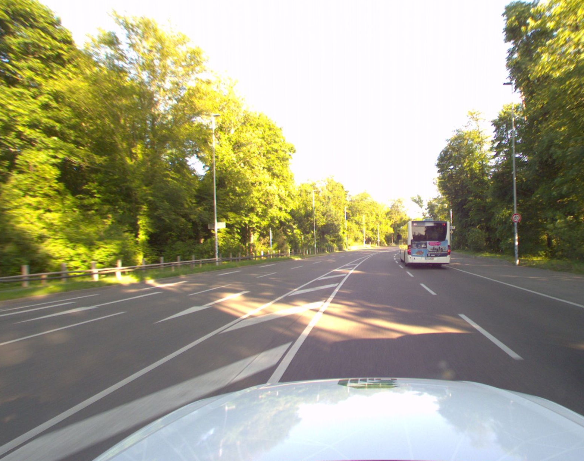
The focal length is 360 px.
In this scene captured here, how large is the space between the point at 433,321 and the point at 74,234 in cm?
2103

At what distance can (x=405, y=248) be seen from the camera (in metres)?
22.3

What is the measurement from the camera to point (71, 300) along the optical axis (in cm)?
1343

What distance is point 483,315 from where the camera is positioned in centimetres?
712

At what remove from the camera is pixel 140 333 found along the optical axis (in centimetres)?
727

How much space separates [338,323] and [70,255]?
19435mm

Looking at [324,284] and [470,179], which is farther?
[470,179]

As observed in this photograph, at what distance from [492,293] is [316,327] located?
6526 mm

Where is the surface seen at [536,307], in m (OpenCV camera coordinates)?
(5.80, 1.81, 7.62)

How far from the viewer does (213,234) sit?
36902mm

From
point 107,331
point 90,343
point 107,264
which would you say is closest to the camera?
point 90,343

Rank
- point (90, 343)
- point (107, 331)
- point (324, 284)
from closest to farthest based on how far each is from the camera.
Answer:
point (90, 343) < point (107, 331) < point (324, 284)

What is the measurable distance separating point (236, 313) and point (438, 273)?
12779 mm

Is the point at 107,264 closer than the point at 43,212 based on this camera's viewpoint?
No

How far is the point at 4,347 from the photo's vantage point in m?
6.78

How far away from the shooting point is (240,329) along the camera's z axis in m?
7.09

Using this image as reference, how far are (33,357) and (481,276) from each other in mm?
15392

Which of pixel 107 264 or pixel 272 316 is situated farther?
pixel 107 264

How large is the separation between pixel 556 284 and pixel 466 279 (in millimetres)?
3466

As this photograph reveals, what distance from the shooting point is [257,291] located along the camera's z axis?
42.4 ft

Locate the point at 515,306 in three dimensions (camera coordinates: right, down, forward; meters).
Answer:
(5.39, 1.83, 7.84)

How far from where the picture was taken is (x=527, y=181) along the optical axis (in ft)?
78.5

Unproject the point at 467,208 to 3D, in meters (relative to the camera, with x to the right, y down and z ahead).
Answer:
(22.21, -2.76, 42.30)
